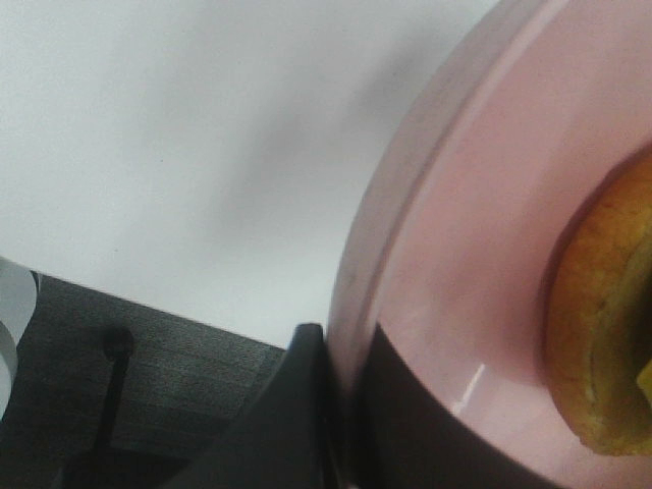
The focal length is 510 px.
Question: If I'm looking through this camera, how far away is the burger near x=601, y=337, in cm? Number only.
Answer: 14.8

Question: If I'm looking through this camera, how far away is the spot at pixel x=206, y=200, in cm? Number only.
Answer: 22.1

Question: If I'm looking through this camera, how far away is the spot at pixel x=393, y=396, in cm? Number only.
Answer: 8.5

Question: If I'm looking through this camera, how far away is the spot at pixel x=514, y=411, in cm? Number only.
Answer: 16.3

Question: If I'm looking through this camera, how far away is the spot at pixel x=261, y=369, in cm? Number only.
Answer: 112.7

